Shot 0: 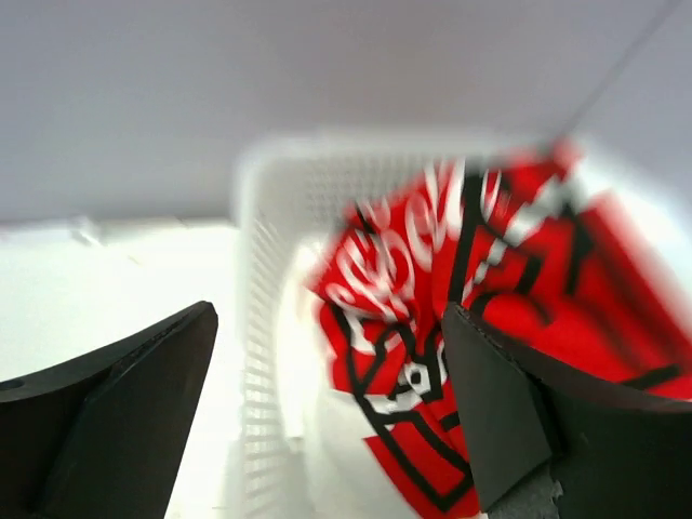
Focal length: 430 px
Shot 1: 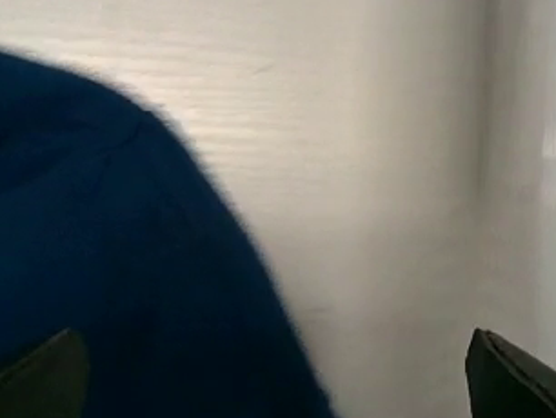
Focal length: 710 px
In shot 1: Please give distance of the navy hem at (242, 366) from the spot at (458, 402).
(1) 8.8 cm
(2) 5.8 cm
1
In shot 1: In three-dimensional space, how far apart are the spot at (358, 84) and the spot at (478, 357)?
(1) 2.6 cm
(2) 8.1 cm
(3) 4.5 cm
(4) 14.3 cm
4
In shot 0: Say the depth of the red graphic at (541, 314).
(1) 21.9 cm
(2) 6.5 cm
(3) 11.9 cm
1
